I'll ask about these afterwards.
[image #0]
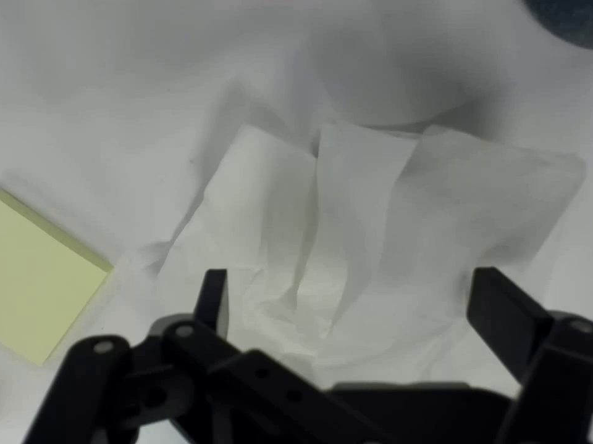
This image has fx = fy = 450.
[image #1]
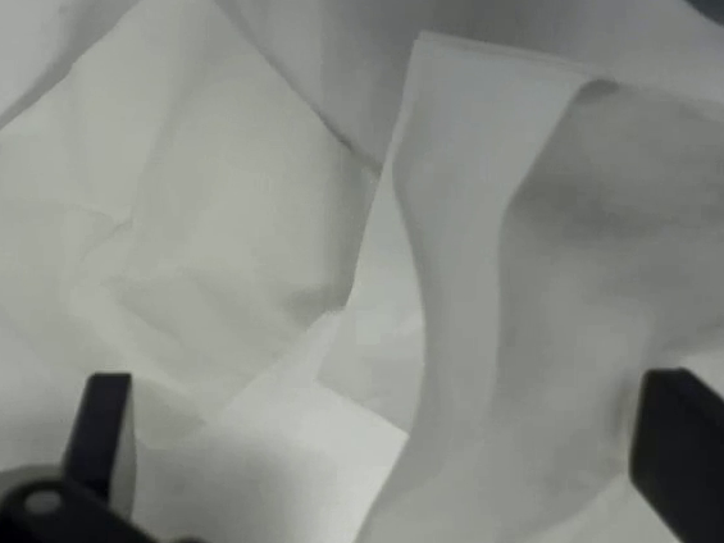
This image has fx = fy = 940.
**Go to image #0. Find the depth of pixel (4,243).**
Somewhere near 0.245 m.

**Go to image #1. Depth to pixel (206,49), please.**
Roughly 0.298 m.

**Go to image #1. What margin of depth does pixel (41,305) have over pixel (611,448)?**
About 0.098 m.

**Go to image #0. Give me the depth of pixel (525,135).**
About 0.242 m from the camera.

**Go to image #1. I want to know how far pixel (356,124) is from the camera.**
Pixel (356,124) sits about 0.313 m away.

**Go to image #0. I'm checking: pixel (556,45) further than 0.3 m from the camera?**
Nope

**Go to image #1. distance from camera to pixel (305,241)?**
0.321 m, roughly.

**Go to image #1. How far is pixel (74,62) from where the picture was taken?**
0.292 m.

